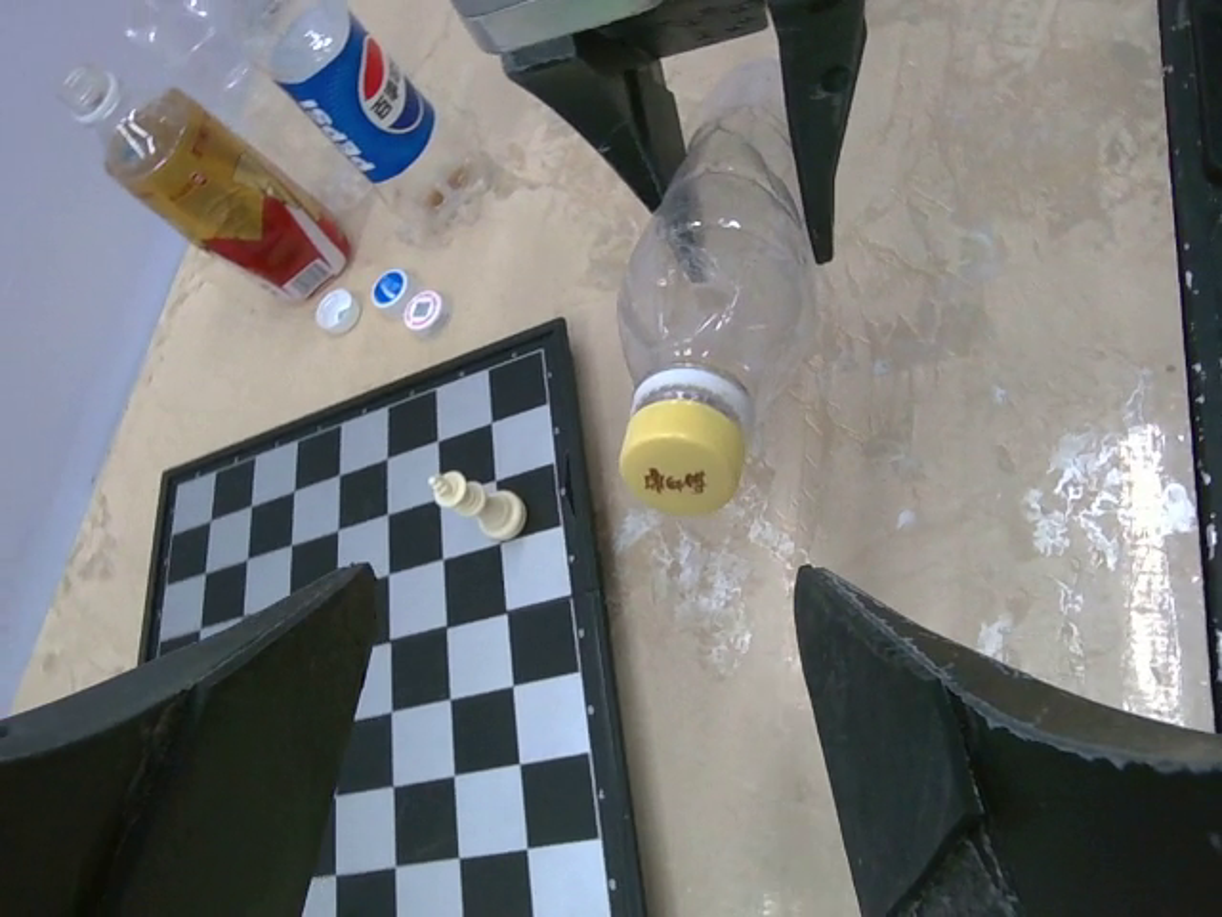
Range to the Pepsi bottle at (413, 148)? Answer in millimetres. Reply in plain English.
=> The Pepsi bottle at (413, 148) appears at a camera distance of 443 millimetres.
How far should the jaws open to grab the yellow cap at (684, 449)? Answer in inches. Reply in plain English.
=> The width of the yellow cap at (684, 449) is 1.1 inches.
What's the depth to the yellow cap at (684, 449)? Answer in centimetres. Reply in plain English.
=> From where the picture was taken, the yellow cap at (684, 449) is about 17.2 centimetres away.
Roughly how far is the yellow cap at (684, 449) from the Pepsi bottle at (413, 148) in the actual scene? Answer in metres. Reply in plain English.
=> The 3D distance between the yellow cap at (684, 449) and the Pepsi bottle at (413, 148) comes to 0.357 metres.
